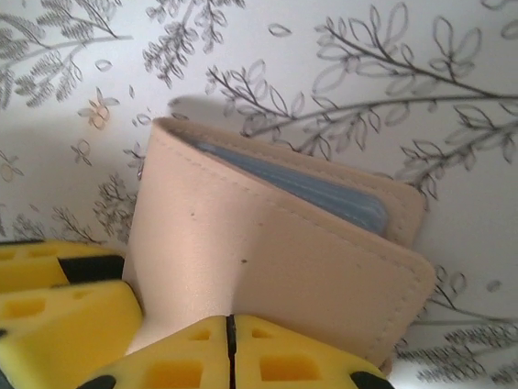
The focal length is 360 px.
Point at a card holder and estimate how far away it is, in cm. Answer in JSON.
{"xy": [247, 228], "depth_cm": 8.6}
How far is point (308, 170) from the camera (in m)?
0.091
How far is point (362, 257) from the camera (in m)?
0.077
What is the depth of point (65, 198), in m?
0.142
